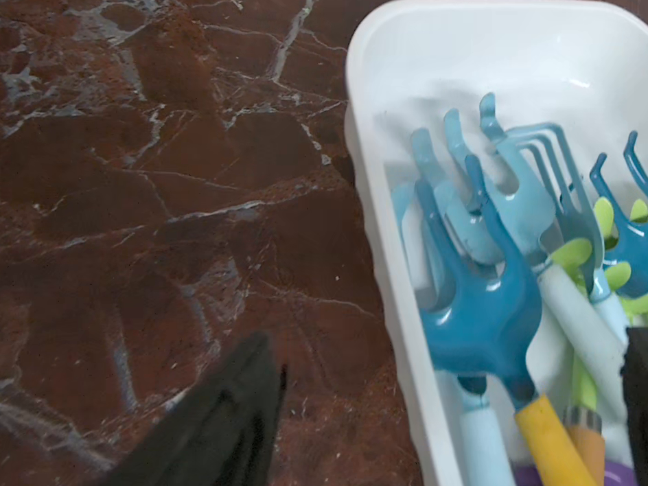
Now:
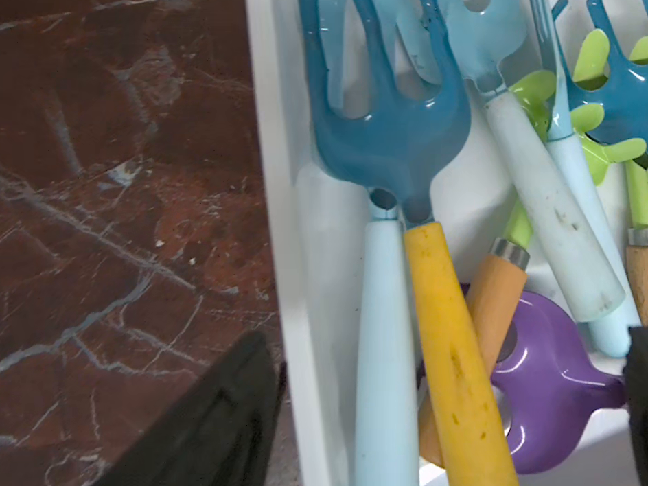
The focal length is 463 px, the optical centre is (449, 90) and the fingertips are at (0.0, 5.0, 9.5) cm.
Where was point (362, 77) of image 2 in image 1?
[436, 267]
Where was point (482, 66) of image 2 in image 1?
[528, 243]
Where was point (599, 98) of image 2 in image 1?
[617, 257]
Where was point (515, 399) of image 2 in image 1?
out of view
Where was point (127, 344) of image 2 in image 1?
out of view
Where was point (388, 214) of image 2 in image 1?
[482, 400]
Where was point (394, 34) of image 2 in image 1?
[447, 223]
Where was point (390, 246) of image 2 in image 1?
[493, 433]
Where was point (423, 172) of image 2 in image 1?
[514, 350]
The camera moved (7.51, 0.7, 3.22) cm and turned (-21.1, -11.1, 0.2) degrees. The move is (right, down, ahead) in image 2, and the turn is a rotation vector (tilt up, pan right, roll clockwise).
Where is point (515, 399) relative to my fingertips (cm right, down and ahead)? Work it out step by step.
Match in image 1: out of view, so can't triangulate
Estimated depth ≈ 21.9 cm
Right of the camera ≈ 3.1 cm
Down from the camera ≈ 13.7 cm
Offset = (right, down, depth) - fingertips = (3.1, 13.7, 21.9) - (0.0, 5.0, 9.5) = (3.1, 8.7, 12.4) cm
If I closed now, would that point be between the fingertips? no
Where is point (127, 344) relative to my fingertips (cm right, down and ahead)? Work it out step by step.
Match in image 1: out of view, so can't triangulate
Estimated depth ≈ 19.2 cm
Right of the camera ≈ -13.4 cm
Down from the camera ≈ 9.9 cm
Offset = (right, down, depth) - fingertips = (-13.4, 9.9, 19.2) - (0.0, 5.0, 9.5) = (-13.4, 4.9, 9.7) cm
If I closed now, would that point be between the fingertips? no
